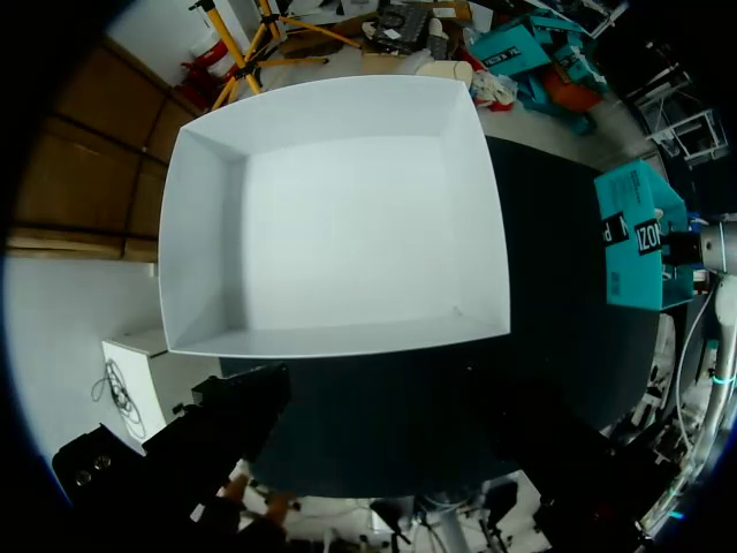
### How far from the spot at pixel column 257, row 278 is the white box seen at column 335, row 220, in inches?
About 6 in apart.

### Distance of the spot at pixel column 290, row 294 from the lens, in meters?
Around 0.34 m.

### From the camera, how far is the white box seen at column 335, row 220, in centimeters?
It's roughly 34 cm from the lens.

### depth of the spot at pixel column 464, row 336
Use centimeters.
That's 22 cm.

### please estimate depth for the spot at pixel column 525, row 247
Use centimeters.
Approximately 35 cm.

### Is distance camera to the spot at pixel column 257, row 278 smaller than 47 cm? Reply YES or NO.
YES

